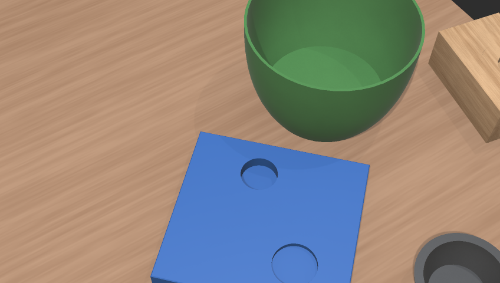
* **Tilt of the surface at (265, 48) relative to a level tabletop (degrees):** 72
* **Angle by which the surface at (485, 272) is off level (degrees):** 67
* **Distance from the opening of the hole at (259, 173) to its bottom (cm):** 0.8
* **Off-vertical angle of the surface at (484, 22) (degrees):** 90
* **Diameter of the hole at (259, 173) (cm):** 2.2
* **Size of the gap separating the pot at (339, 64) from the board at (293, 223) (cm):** 1.2
